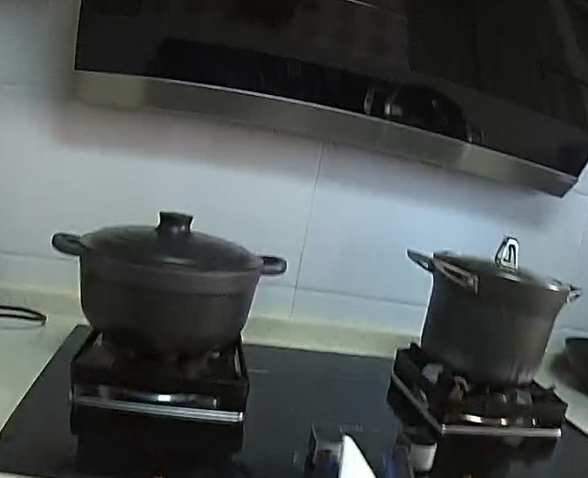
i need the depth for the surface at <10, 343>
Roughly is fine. 29in.
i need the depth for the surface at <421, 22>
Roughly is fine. 30in.
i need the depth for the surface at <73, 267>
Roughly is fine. 37in.
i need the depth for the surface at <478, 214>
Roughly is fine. 41in.
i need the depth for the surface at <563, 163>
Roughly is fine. 36in.
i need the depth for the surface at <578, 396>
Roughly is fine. 36in.
